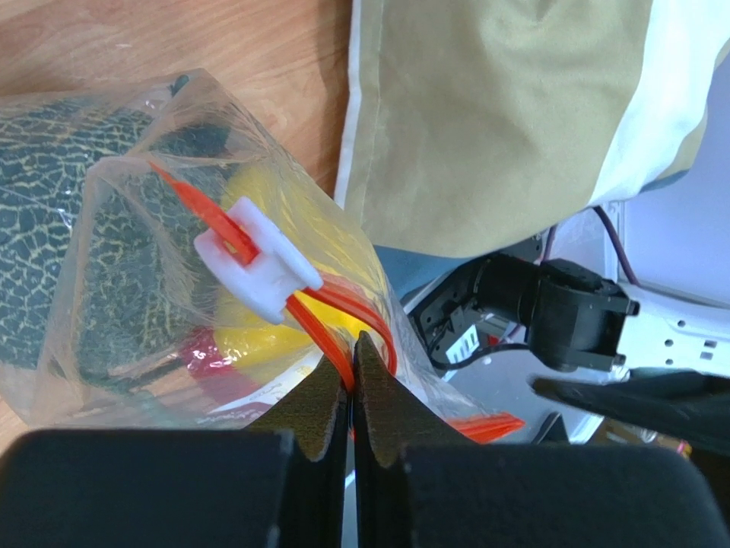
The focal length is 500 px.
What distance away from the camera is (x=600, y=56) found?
288 millimetres

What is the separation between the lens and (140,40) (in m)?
0.262

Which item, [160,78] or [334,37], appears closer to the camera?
[160,78]

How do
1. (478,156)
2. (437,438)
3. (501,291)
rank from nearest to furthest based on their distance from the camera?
(437,438), (478,156), (501,291)

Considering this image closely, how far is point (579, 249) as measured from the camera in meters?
0.638

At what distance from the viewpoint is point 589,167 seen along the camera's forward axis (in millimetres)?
332

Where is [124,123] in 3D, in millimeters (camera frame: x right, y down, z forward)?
(-93, -58, 188)

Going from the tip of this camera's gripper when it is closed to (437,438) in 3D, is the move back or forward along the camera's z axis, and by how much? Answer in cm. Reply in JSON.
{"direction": "back", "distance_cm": 7.0}

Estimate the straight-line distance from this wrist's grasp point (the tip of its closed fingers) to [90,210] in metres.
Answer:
0.105

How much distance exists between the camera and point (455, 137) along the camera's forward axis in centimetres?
32.0

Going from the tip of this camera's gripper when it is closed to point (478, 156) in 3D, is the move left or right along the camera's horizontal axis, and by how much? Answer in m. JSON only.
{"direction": "right", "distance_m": 0.077}

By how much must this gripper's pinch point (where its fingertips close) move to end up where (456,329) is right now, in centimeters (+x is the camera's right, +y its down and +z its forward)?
(9.8, 3.7, 36.0)

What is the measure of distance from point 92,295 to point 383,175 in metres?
0.220

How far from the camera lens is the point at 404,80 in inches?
12.46

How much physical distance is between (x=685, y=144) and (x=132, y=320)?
0.446m

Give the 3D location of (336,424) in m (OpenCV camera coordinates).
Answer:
(-0.005, 0.026, 0.084)

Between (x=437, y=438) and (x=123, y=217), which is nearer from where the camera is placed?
(x=437, y=438)

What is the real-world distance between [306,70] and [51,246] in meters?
0.218

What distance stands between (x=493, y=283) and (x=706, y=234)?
0.340 m

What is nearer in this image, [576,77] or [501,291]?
[576,77]

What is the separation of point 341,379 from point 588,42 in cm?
26.9

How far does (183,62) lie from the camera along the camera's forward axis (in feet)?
0.916

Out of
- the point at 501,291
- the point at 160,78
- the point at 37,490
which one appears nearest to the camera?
the point at 37,490

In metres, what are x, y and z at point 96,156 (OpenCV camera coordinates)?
(-0.098, -0.043, 0.176)

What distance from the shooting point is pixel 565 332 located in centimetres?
41.1

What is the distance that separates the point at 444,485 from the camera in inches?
1.25

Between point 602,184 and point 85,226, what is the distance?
1.062 feet
